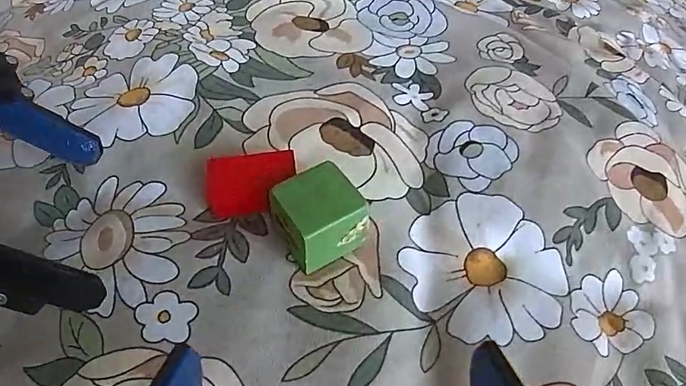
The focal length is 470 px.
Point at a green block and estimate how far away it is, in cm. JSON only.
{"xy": [320, 213], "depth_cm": 18.3}
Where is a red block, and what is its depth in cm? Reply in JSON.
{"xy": [239, 185], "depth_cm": 20.3}
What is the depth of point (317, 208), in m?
0.184
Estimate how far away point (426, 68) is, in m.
0.287
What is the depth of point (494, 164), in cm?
24.1
